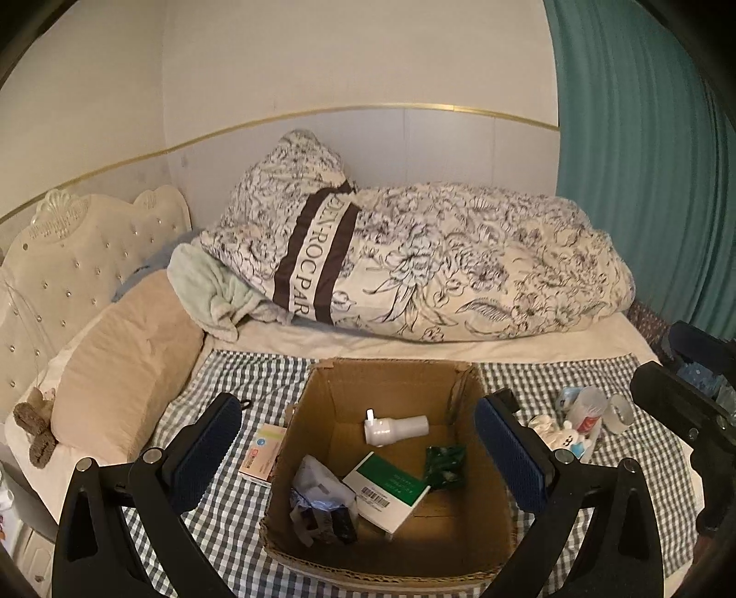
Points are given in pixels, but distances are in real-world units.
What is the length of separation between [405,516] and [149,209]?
1597 millimetres

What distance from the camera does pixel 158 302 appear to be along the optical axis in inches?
23.52

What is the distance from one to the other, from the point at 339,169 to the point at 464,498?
926 millimetres

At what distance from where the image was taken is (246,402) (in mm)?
498

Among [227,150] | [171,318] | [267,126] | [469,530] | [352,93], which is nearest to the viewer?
[469,530]

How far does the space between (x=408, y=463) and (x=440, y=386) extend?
0.130 meters

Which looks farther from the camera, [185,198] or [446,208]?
[185,198]

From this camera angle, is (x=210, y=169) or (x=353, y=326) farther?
(x=210, y=169)

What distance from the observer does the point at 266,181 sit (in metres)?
0.760

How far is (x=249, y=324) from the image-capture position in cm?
73.2

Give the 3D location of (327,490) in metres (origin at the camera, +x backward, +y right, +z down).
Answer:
(-0.247, -0.029, 0.177)

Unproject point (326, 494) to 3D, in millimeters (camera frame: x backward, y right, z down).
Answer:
(-244, -31, 180)

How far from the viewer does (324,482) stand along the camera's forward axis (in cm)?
25.5

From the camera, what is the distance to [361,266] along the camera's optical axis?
575mm

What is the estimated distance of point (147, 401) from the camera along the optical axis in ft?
1.308

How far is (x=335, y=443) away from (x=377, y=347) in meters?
0.256

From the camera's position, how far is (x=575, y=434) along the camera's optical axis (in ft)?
1.082
